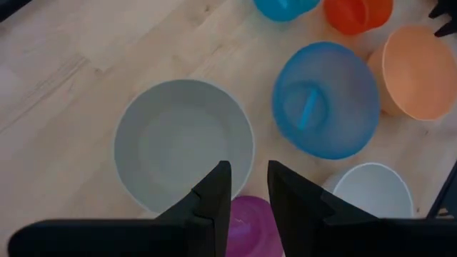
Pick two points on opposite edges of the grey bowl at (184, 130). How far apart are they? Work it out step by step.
Real span ≈ 16.7 cm
Edge pixels: (114, 157), (251, 128)
Span in the image = sqrt((251 - 114)^2 + (157 - 128)^2) = 140 px
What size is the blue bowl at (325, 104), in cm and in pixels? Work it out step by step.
Real span ≈ 16.9 cm
Edge pixels: (303, 150), (352, 52)
Span in the image = sqrt((352 - 303)^2 + (150 - 52)^2) = 110 px
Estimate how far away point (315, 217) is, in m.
0.060
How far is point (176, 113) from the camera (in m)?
0.339
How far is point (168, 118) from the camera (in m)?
0.336
